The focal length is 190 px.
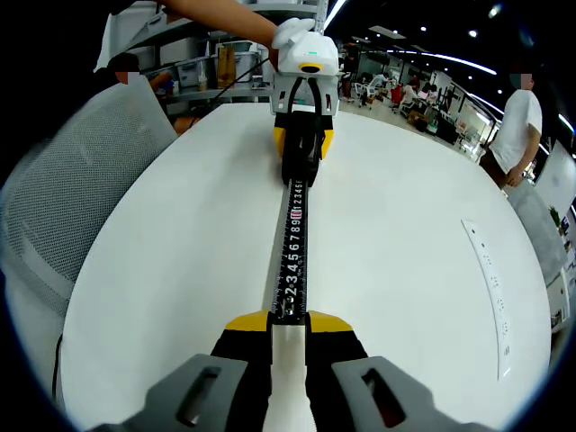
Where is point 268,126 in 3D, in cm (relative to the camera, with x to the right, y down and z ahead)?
(-5.2, -21.8, 38.4)

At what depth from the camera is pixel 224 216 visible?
0.205 meters

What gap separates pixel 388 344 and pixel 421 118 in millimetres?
4793

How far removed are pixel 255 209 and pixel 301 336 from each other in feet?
0.473

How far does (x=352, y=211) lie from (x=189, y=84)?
1.514m

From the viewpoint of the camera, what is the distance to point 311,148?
0.677ft

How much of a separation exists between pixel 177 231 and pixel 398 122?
4231mm

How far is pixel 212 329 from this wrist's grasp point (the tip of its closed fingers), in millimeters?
72

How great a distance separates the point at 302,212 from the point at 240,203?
79 mm

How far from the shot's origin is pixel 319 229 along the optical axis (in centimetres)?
20.4

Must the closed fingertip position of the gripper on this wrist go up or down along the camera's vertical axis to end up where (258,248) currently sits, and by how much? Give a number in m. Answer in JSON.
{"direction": "up", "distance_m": 0.037}

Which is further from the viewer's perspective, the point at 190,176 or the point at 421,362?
the point at 190,176

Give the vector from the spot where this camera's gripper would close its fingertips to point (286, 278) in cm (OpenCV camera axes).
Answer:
(-0.8, -2.0, 1.4)

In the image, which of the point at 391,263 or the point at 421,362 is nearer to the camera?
the point at 421,362

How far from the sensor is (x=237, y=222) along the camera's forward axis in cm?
20.1

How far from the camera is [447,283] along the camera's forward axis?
16.7cm

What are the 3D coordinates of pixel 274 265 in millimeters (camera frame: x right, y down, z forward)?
(-16, 38, 172)

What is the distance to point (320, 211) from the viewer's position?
22.2 cm

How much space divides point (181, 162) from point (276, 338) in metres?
0.299

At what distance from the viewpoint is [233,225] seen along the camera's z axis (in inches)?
7.78

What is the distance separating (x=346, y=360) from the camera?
0.060 meters

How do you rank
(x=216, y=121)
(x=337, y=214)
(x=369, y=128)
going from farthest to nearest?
(x=369, y=128)
(x=216, y=121)
(x=337, y=214)

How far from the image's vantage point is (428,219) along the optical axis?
235 mm

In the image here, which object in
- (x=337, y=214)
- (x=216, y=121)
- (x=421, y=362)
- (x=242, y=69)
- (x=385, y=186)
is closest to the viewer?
(x=421, y=362)

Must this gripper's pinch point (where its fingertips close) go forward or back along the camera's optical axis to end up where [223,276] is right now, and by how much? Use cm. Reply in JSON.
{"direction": "forward", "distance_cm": 3.4}

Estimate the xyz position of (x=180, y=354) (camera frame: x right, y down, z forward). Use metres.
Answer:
(-0.090, 0.105, 0.107)
